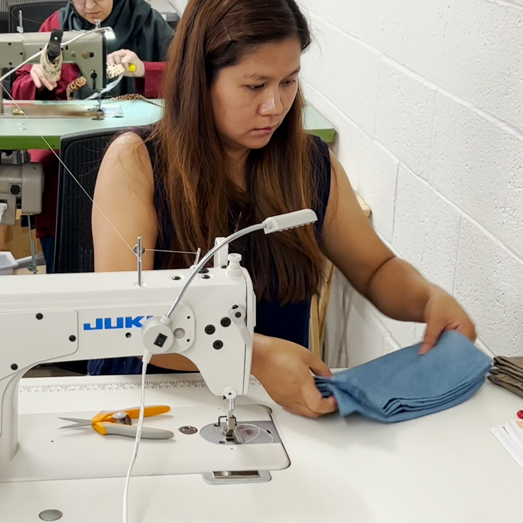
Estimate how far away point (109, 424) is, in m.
1.183
